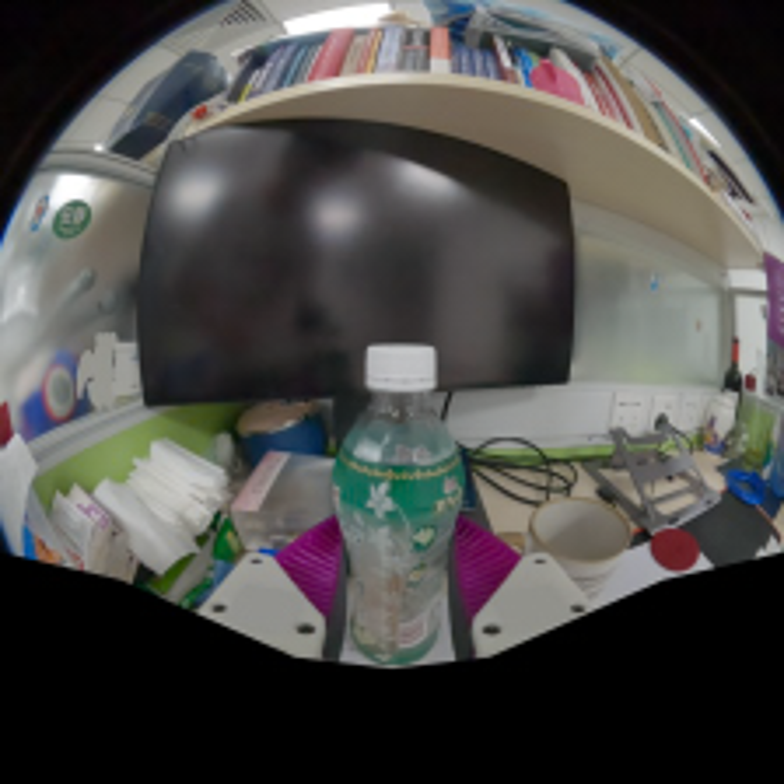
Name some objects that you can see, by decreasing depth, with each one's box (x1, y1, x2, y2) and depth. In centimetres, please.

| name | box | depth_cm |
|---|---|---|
| black cable | [458, 438, 578, 508] | 45.4 |
| blue container | [238, 402, 326, 466] | 37.5 |
| black computer monitor | [136, 119, 574, 406] | 26.3 |
| white cup | [525, 497, 634, 598] | 20.1 |

